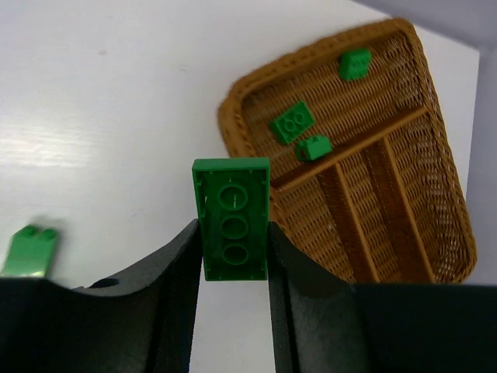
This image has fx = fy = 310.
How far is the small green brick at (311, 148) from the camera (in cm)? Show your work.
True size ~ 4.4 cm
Endpoints: (296, 155), (329, 141)
Apparent size = sqrt((329 - 296)**2 + (155 - 141)**2) = 36 px
Distance = focal length * true size / apparent size = 310 * 4.4 / 36 = 37.9 cm
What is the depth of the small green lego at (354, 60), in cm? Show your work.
True size ~ 3.5 cm
Endpoints: (354, 50), (354, 79)
Apparent size = 79 - 50 = 29 px
Distance = focal length * true size / apparent size = 310 * 3.5 / 29 = 37.4 cm
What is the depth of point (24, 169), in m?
0.285
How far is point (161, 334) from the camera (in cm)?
7.7
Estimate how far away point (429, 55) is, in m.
0.476
